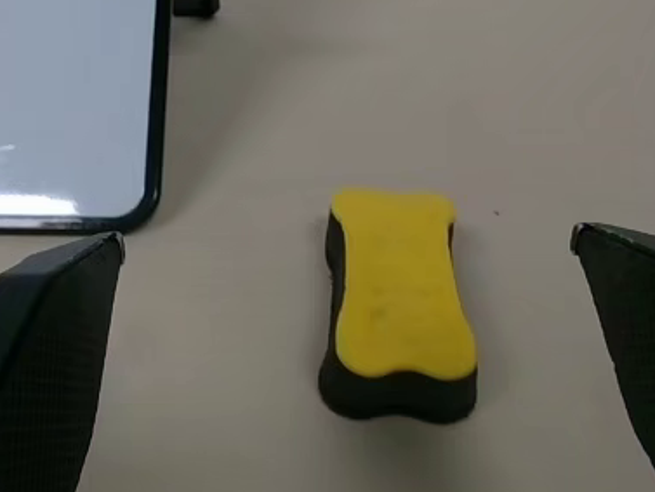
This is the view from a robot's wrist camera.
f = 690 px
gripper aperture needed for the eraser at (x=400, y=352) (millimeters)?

It measures about 34 mm.

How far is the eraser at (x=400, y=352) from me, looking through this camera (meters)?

Looks like 0.169 m.

